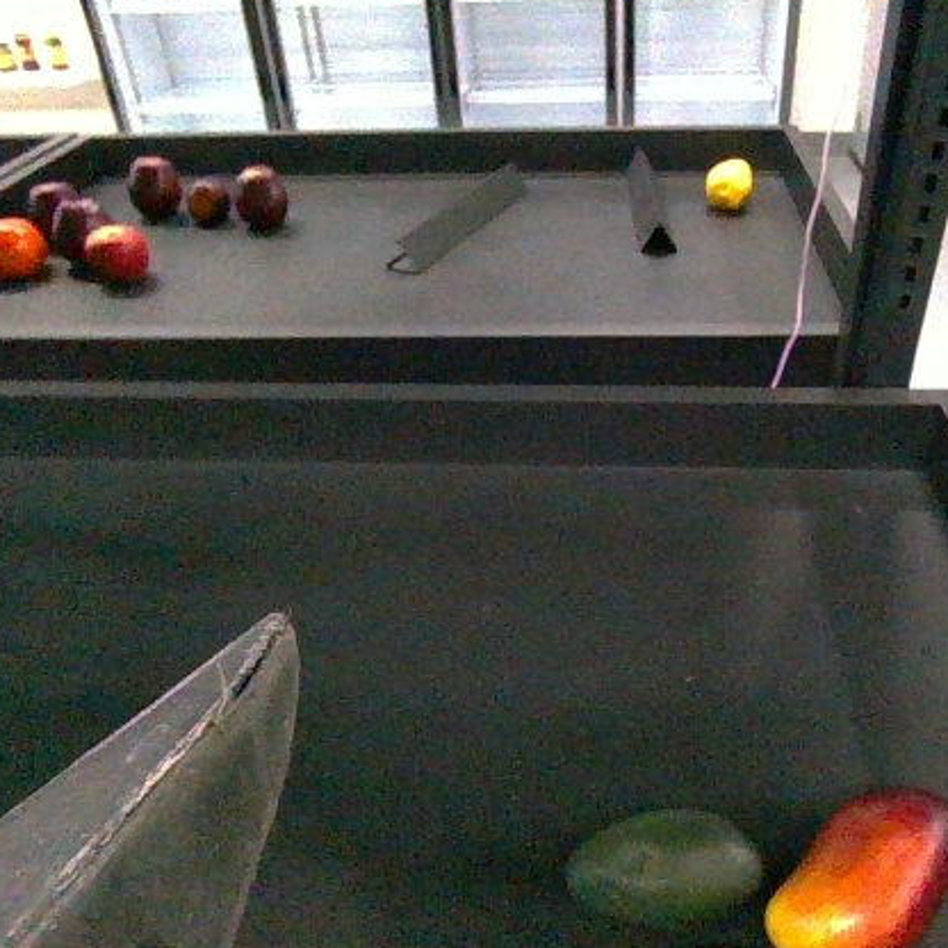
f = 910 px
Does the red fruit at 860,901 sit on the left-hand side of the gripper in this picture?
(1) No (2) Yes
(1) No

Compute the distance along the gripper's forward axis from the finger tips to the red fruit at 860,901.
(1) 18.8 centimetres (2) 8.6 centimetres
(1) 18.8 centimetres

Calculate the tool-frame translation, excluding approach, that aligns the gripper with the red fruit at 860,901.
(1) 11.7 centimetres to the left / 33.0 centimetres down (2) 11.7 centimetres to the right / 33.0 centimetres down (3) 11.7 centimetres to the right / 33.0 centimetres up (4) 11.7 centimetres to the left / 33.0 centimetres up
(2) 11.7 centimetres to the right / 33.0 centimetres down

